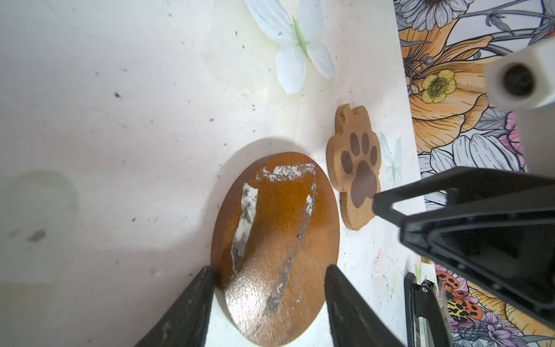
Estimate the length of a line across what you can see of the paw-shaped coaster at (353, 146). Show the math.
Real size ≈ 11.5 cm
Edges: (351, 110), (357, 229)
Size in pixels = √((357 − 351)² + (229 − 110)²) = 119 px
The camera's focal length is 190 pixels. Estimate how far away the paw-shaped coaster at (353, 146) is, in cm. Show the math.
Distance from the camera = focal length × real size ÷ size in pixels = 190 × 11.5 ÷ 119 = 18.4 cm
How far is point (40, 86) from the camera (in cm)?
6.4
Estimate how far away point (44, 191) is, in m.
0.06
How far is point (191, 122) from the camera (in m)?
0.10
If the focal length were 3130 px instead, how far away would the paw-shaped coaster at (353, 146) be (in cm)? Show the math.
Distance from the camera = focal length × real size ÷ size in pixels = 3130 × 11.5 ÷ 119 = 302.5 cm
